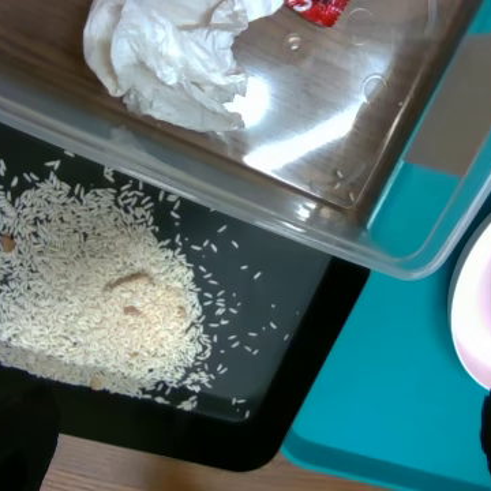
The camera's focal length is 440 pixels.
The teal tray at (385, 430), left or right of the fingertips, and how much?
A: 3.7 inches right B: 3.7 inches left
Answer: A
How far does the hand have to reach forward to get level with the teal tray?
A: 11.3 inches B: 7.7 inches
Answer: B
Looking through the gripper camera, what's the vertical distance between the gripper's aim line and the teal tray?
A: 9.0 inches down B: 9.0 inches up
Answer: A
